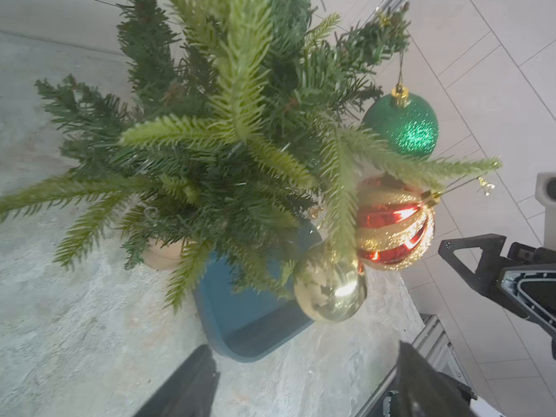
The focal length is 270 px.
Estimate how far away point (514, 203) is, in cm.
61.3
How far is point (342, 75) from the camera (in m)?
0.160
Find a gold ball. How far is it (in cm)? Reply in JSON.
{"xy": [330, 285], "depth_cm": 19.0}
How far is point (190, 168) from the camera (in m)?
0.247
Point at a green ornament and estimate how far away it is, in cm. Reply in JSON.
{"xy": [401, 116], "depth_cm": 18.8}
